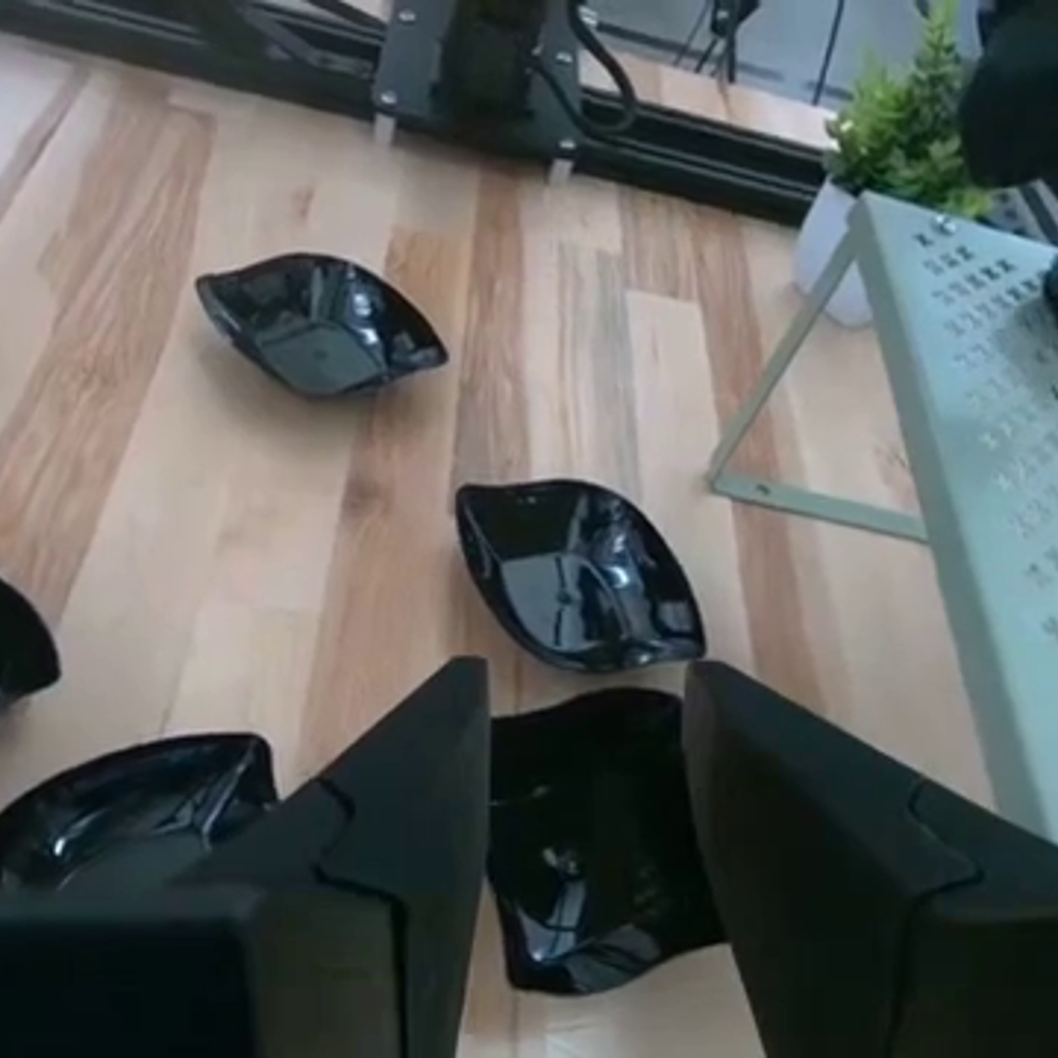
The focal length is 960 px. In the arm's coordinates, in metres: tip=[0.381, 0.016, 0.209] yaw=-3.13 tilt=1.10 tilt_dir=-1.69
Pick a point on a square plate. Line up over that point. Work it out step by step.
Square plate: at (568, 839)
Going straight down, the gripper lands: below the image
Gap right in the image: about 0.062 m
Gap up in the image: about 0.073 m
Image right, in the arm's axes = (cos(yaw), sin(yaw)) = (cos(-3.13), sin(-3.13)) = (-1.000, -0.012)
Image up, in the arm's axes = (-sin(yaw), cos(yaw)) = (0.012, -1.000)
Move = gap right * image right + gap up * image up = 0.062 * (-1.000, -0.012) + 0.073 * (0.012, -1.000) = (-0.061, -0.074) m
Goal = tip + move = (0.381, 0.016) + (-0.061, -0.074) = (0.320, -0.058) m
Length of the move = sqrt((-0.061)^2 + (-0.074)^2) = 0.096 m
Lined up before moving (within 0.02 m)? 0.096 >= 0.02, so no
